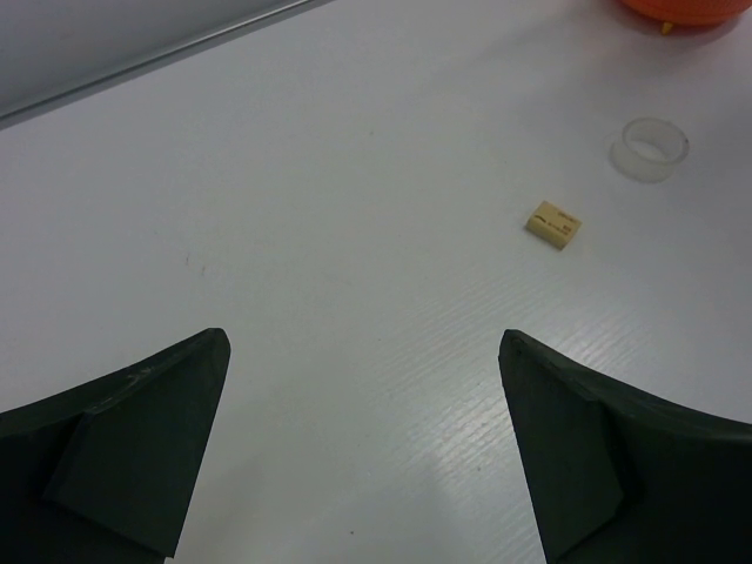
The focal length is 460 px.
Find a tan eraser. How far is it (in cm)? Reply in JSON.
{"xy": [552, 223], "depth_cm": 32.5}
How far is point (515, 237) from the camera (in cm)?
33.4
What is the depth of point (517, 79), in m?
0.411
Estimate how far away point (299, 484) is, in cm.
26.0
